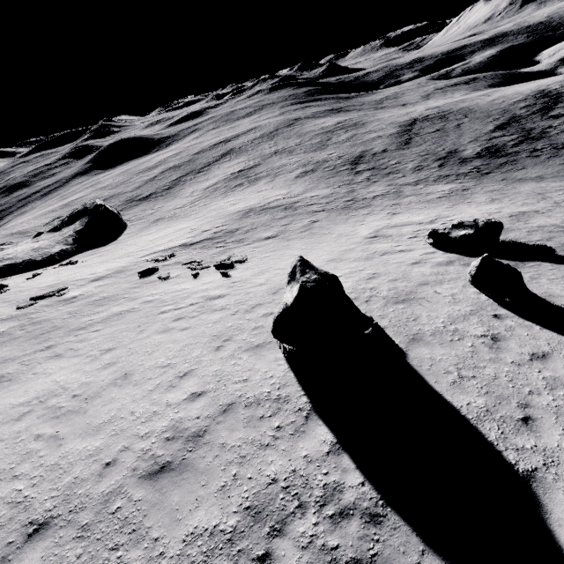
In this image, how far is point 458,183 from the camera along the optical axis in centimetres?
2864

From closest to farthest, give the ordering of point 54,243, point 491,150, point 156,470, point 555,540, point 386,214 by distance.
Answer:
1. point 555,540
2. point 156,470
3. point 386,214
4. point 491,150
5. point 54,243

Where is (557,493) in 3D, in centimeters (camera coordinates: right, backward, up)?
(470, -481, -361)

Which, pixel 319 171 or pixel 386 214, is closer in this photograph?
pixel 386 214

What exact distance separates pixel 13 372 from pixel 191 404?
8.03 meters

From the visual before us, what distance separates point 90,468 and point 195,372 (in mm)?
3193

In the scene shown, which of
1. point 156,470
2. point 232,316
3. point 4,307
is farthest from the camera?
point 4,307

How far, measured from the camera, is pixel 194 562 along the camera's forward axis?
4.75 metres

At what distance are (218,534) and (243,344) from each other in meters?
5.18

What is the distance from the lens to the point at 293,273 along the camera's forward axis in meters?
8.82

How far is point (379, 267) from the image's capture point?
14258 millimetres

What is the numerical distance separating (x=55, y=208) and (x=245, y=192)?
7026cm

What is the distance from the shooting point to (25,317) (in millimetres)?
15289

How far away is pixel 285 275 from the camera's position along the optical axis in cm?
1488

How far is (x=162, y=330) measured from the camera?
446 inches

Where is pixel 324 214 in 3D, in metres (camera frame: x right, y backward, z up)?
(3.84, -25.33, 6.06)

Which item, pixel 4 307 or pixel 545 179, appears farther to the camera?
pixel 545 179

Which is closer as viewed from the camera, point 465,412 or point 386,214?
point 465,412

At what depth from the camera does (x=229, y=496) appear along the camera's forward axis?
18.0 ft

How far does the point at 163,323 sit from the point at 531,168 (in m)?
36.5

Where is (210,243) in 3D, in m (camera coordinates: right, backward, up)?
(-6.15, -24.16, 3.28)

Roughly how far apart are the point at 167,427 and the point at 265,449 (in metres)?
2.65

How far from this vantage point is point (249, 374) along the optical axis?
8.27 meters
